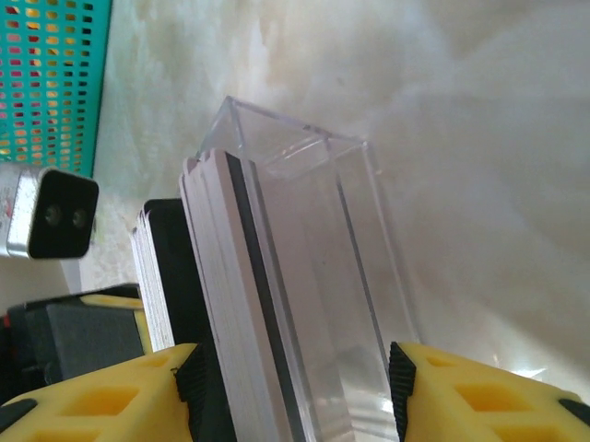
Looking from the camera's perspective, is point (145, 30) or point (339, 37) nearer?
point (339, 37)

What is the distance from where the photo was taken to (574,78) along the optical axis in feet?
0.272

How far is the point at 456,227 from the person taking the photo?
109mm

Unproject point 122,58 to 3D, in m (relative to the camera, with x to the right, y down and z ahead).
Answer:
(-0.153, -0.148, 0.318)

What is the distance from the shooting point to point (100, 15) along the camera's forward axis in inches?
12.49

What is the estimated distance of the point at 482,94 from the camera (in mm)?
98

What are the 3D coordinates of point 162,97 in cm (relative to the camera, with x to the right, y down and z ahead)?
(-9.6, -9.3, 26.1)

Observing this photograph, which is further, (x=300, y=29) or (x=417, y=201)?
(x=300, y=29)

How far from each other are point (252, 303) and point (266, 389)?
0.021m

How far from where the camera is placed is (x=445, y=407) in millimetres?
61

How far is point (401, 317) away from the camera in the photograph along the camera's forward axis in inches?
5.03

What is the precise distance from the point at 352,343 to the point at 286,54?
0.410 ft

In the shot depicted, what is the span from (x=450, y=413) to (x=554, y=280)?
0.054m

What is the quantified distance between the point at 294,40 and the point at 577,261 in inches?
5.01

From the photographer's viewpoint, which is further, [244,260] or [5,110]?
[5,110]

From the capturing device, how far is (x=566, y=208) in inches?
3.44

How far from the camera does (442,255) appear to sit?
0.113m

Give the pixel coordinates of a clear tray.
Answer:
(323, 238)
